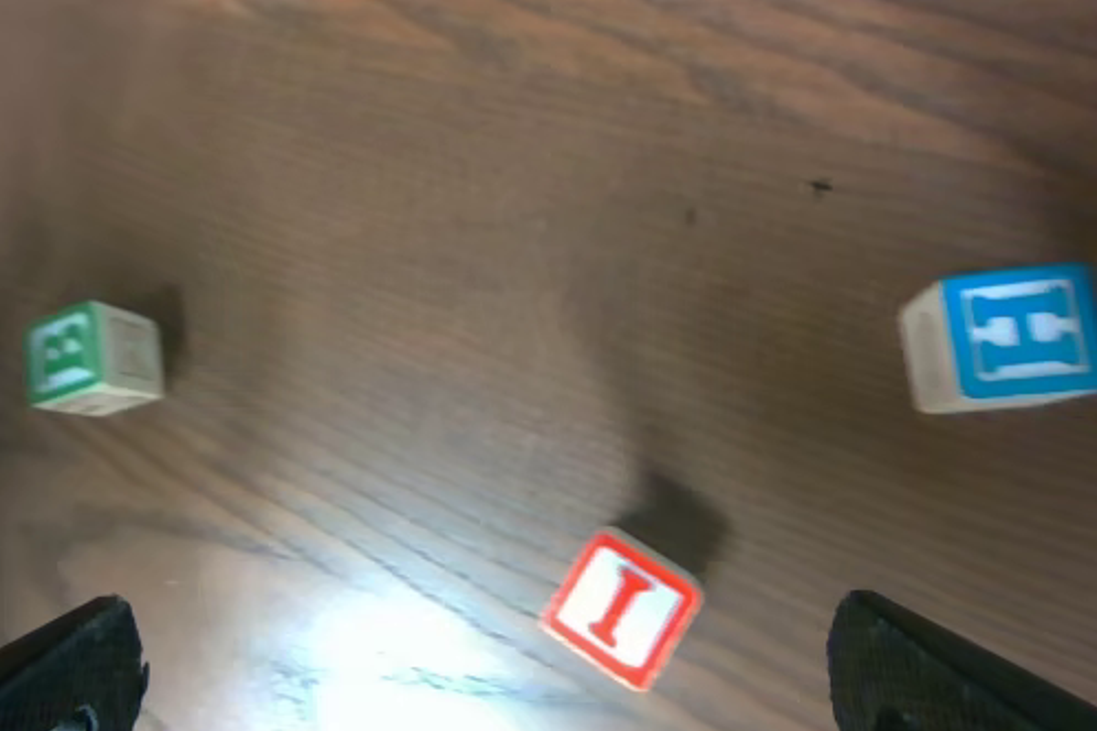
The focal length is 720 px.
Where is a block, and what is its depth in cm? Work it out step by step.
Pixel: (1001, 329)
Endpoints: (994, 270), (1013, 406)
Span in the image = sqrt((1013 - 994)^2 + (406 - 270)^2) = 137 px
Physical span ≈ 3.2 cm
Distance from the camera = focal length * physical span / span in the image = 720 * 3.2 / 137 = 16.8 cm
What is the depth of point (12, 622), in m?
0.261
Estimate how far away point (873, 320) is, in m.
0.201
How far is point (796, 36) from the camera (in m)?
0.218
